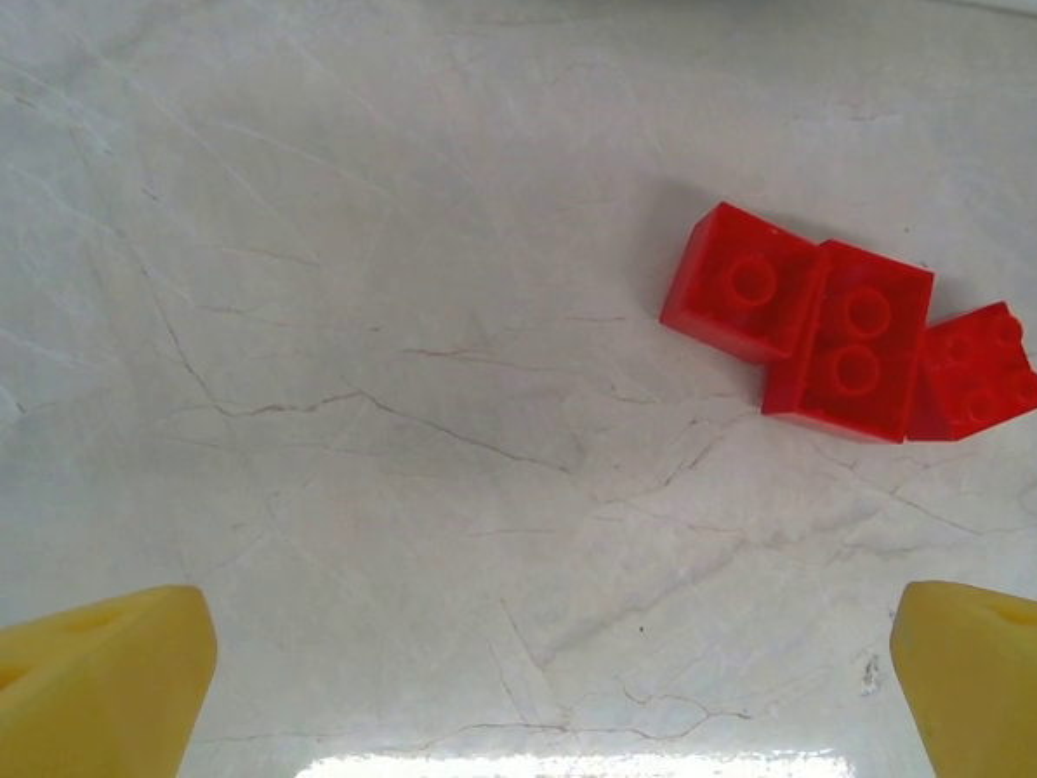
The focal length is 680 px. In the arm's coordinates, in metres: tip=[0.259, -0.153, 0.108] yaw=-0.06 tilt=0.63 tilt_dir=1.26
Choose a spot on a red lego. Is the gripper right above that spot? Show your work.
Red lego: at (978, 382)
Going straight down, the gripper lands at: (487, 548)
Error right in the picture ≈ 0.132 m
Error up in the picture ≈ 0.044 m
Picture right, in the arm's axes = (cos(yaw), sin(yaw)) = (cos(-0.06), sin(-0.06)) = (0.998, -0.060)
Picture up, in the arm's axes = (-sin(yaw), cos(yaw)) = (0.060, 0.998)
Move = error right × picture right + error up × picture up = 0.132 × (0.998, -0.060) + 0.044 × (0.060, 0.998) = (0.134, 0.036) m
Target = tip + move = (0.259, -0.153) + (0.134, 0.036) = (0.393, -0.117) m
Length of the move = √(0.134² + 0.036²) = 0.139 m
Lined up (within 0.02 m)? 0.139 ≥ 0.02, so no
